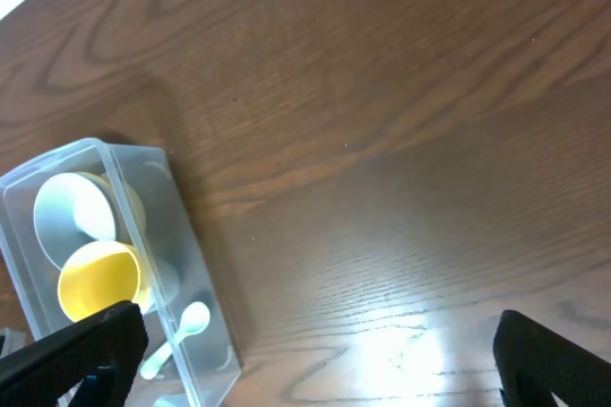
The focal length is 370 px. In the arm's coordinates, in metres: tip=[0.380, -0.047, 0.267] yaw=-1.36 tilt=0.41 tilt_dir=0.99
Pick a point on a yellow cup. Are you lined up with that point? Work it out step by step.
Yellow cup: pixel (103, 277)
Spot straight below the gripper: (400, 200)
Error right in the image ≈ -0.277 m
Error up in the image ≈ -0.078 m
Image right, in the arm's axes = (cos(yaw), sin(yaw)) = (cos(-1.36), sin(-1.36)) = (0.209, -0.978)
Image up, in the arm's axes = (-sin(yaw), cos(yaw)) = (0.978, 0.209)
Move = error right × image right + error up × image up = -0.277 × (0.209, -0.978) + (-0.078) × (0.978, 0.209) = (-0.134, 0.255) m
Goal = tip + move = (0.380, -0.047) + (-0.134, 0.255) = (0.246, 0.208) m
Distance to move = √((-0.134)² + 0.255²) = 0.288 m
Lined up (within 0.02 m)? 0.288 ≥ 0.02, so no
